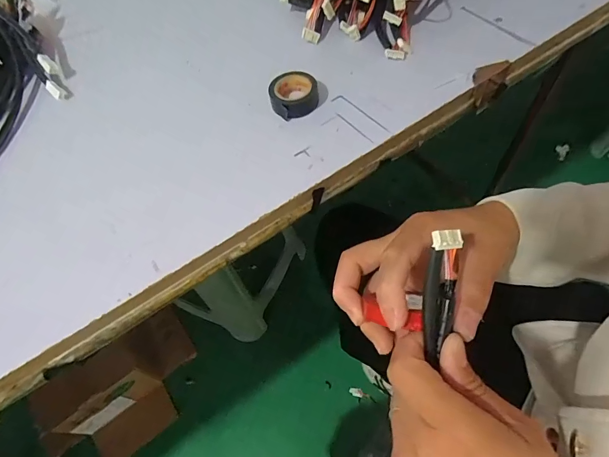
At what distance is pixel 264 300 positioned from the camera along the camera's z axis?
0.928m

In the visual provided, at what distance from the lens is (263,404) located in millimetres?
953

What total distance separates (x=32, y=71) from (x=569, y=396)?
63.2 centimetres

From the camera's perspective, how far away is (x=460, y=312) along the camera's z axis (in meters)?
0.212

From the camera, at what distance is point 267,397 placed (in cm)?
95.5

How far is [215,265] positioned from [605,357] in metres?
0.281

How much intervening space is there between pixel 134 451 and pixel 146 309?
84.7 cm

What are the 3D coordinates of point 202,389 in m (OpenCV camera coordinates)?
(-0.279, 0.442, 1.017)

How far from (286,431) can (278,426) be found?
2.3 cm

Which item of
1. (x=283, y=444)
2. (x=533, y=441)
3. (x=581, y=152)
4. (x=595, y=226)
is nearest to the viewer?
(x=533, y=441)

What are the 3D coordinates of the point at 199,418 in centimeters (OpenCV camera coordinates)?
(-27.8, 50.3, 98.1)

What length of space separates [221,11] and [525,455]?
1.790 feet

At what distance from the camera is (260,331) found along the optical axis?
1.007 meters

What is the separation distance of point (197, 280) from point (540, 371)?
1.013 ft

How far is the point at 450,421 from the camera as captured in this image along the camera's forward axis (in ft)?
0.572

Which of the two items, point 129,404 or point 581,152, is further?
point 581,152

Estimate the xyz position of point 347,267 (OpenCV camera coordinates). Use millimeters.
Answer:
(30, 27, 258)

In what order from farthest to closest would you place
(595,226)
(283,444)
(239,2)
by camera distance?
(283,444)
(239,2)
(595,226)

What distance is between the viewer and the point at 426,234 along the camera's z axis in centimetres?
23.9

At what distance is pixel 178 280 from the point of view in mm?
301

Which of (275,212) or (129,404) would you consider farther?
(129,404)

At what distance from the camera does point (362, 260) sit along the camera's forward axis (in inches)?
10.28

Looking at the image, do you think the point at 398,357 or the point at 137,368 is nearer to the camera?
the point at 398,357
